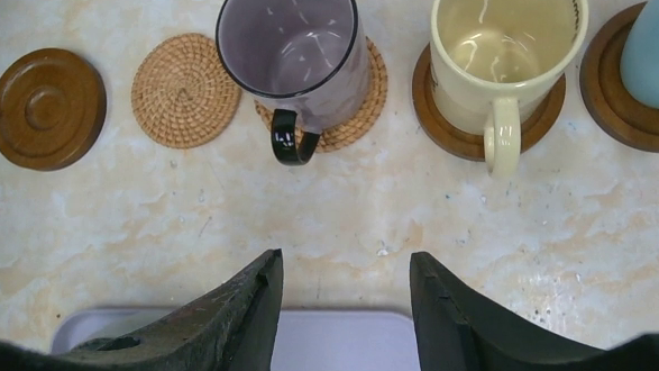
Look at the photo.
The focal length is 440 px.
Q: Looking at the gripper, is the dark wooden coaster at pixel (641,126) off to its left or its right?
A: Right.
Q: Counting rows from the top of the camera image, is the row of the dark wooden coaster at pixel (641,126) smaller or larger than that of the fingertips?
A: Smaller.
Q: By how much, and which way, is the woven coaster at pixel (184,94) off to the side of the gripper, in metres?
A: Left: 0.140 m.
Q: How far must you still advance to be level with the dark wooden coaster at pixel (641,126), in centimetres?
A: Around 15.3 cm.
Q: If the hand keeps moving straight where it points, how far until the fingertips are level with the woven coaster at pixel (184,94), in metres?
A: Around 0.223 m.
